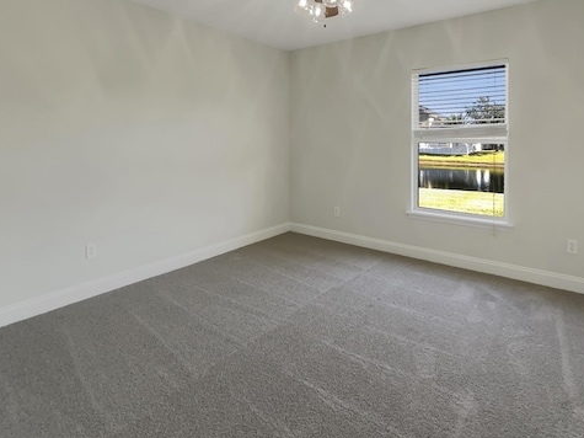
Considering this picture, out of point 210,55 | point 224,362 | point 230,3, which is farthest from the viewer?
point 210,55

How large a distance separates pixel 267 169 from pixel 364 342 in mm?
2861

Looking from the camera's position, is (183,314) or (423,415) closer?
(423,415)

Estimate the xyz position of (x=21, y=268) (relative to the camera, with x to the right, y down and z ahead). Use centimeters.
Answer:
(-200, 36, 270)

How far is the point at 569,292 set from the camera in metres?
2.98

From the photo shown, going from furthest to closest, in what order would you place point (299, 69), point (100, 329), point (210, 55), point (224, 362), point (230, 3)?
point (299, 69), point (210, 55), point (230, 3), point (100, 329), point (224, 362)

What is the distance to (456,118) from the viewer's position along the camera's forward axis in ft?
11.5

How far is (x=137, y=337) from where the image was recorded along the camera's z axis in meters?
2.45

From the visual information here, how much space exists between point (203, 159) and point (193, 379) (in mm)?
2436

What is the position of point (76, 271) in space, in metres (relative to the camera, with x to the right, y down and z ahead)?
(-1.78, 0.42, 3.00)

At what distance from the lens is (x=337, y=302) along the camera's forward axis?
290 cm

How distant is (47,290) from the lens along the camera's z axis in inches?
112

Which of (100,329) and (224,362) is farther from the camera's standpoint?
(100,329)

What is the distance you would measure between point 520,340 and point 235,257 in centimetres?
277

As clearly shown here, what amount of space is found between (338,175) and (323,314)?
2.19 metres

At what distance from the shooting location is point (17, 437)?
167 centimetres

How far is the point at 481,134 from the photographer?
333 centimetres

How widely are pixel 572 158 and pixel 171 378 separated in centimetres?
347

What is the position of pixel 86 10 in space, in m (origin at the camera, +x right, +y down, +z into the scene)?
(-1.67, -1.70, 2.80)

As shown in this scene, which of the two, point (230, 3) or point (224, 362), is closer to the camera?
point (224, 362)

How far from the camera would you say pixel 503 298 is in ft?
9.47

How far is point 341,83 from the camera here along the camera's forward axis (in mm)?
4192

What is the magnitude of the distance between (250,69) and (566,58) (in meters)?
3.20
